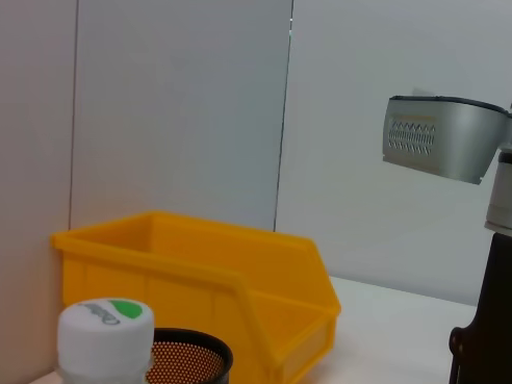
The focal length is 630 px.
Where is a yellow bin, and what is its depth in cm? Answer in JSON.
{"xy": [226, 284], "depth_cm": 47.5}
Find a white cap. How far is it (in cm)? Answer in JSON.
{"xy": [106, 334], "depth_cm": 20.9}
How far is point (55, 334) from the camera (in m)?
0.552
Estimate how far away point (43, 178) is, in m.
0.517
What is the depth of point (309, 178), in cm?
90.2
